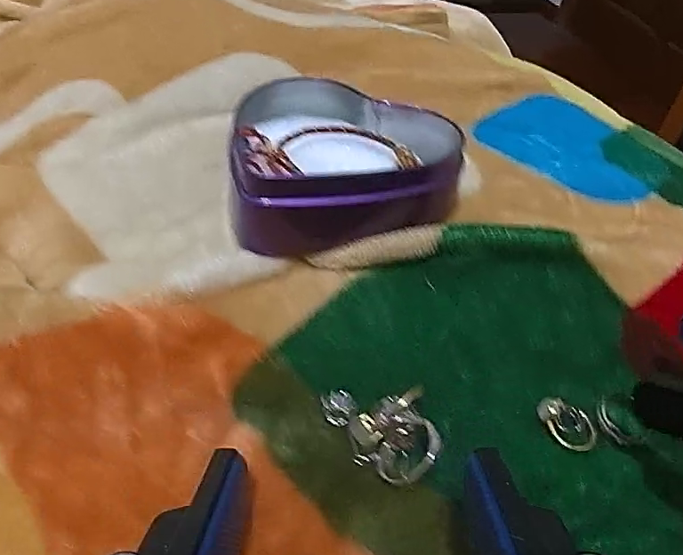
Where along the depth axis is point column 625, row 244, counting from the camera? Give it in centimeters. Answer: around 22.1 cm
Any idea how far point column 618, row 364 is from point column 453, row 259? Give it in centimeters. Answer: around 7.4 cm
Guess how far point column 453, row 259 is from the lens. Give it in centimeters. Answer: around 20.6 cm
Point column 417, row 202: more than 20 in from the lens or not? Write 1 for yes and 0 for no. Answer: 0
